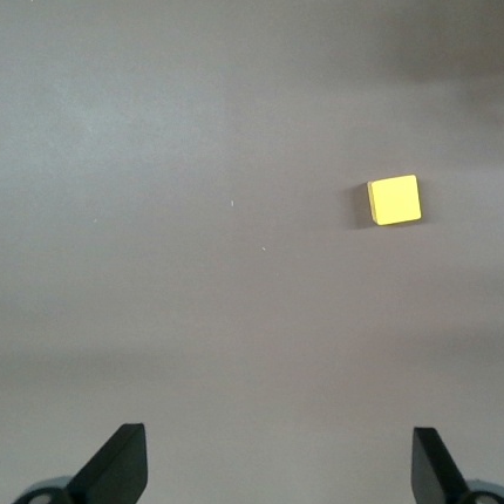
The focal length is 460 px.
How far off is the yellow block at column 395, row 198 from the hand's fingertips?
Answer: 384 millimeters
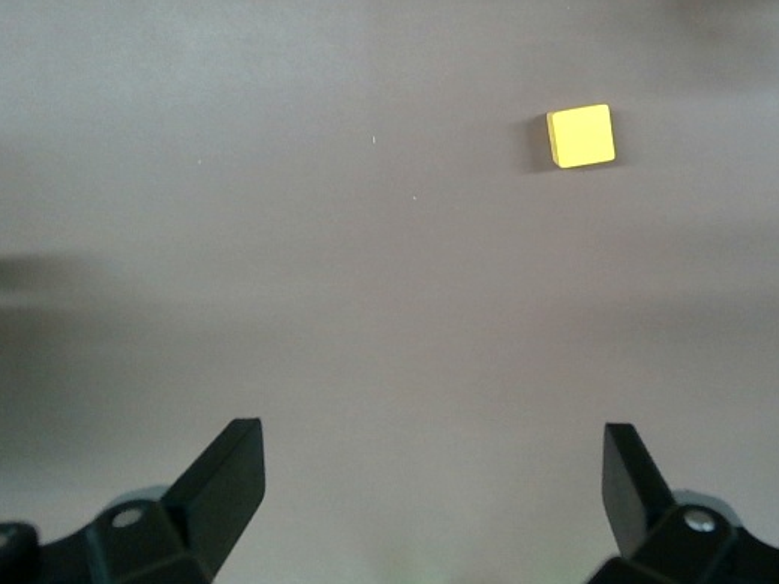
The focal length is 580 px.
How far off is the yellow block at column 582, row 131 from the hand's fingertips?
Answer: 384 millimeters
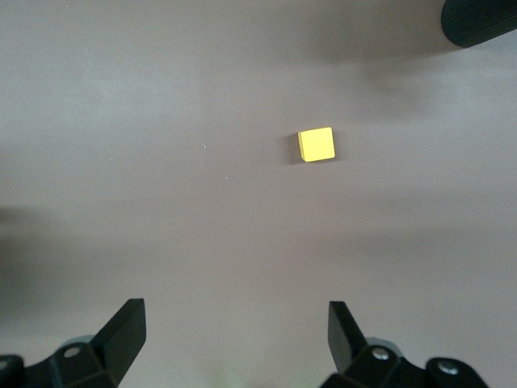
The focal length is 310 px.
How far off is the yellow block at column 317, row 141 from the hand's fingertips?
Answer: 384 millimeters
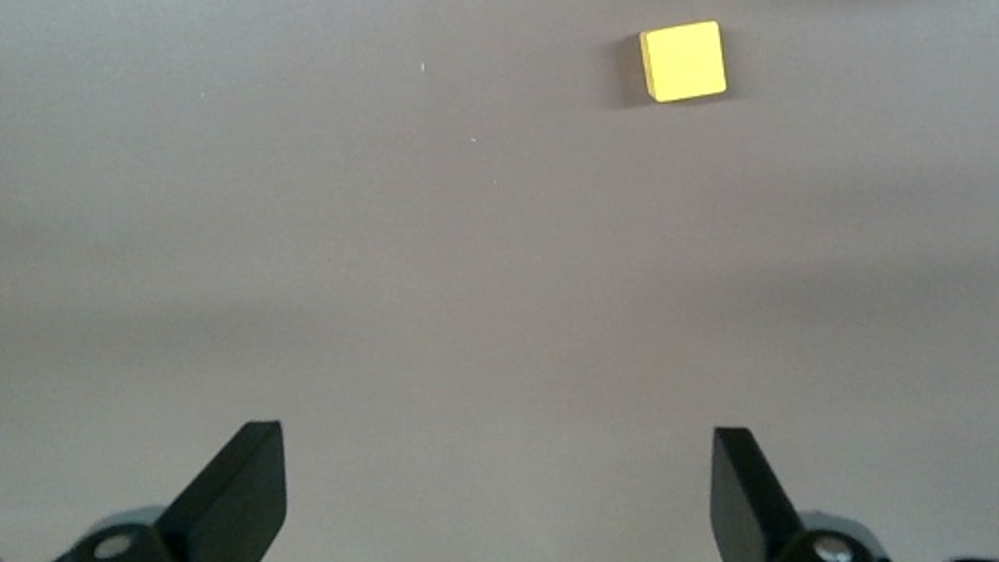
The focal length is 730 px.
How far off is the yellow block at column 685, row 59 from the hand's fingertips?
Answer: 384 millimeters
